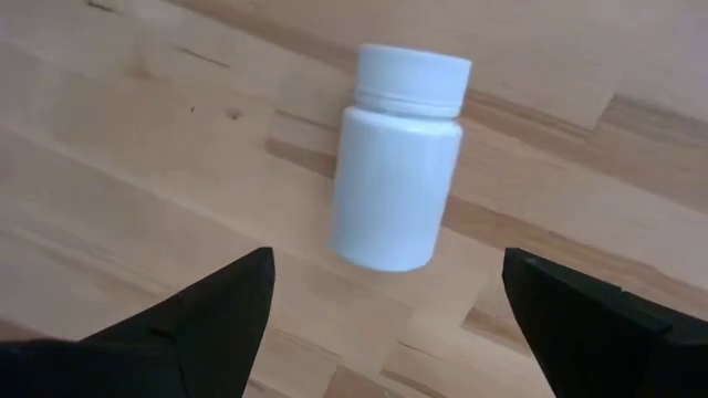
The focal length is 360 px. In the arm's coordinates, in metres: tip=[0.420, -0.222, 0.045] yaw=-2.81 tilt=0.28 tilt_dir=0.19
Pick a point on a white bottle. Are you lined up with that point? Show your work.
White bottle: pixel (402, 132)
Where the gripper would land: (399, 249)
Gap right in the image ~ -0.001 m
Gap up in the image ~ 0.037 m
Image right, in the arm's axes = (cos(yaw), sin(yaw)) = (cos(-2.81), sin(-2.81)) = (-0.946, -0.326)
Image up, in the arm's axes = (-sin(yaw), cos(yaw)) = (0.326, -0.946)
Move = gap right * image right + gap up * image up = -0.001 * (-0.946, -0.326) + 0.037 * (0.326, -0.946) = (0.013, -0.035) m
New position = tip + move = (0.420, -0.222) + (0.013, -0.035) = (0.433, -0.257) m
Distance to move = sqrt(0.013**2 + (-0.035)**2) = 0.037 m
Lined up (within 0.02 m)? 0.037 >= 0.02, so no
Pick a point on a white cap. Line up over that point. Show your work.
White cap: pixel (412, 81)
Where the gripper would land: (399, 249)
Gap right in the image ~ 0.002 m
Gap up in the image ~ 0.051 m
Image right, in the arm's axes = (cos(yaw), sin(yaw)) = (cos(-2.81), sin(-2.81)) = (-0.946, -0.326)
Image up, in the arm's axes = (-sin(yaw), cos(yaw)) = (0.326, -0.946)
Move = gap right * image right + gap up * image up = 0.002 * (-0.946, -0.326) + 0.051 * (0.326, -0.946) = (0.015, -0.049) m
New position = tip + move = (0.420, -0.222) + (0.015, -0.049) = (0.435, -0.271) m
Distance to move = sqrt(0.015**2 + (-0.049)**2) = 0.051 m
Lined up already (within 0.02 m)? 0.051 >= 0.02, so no
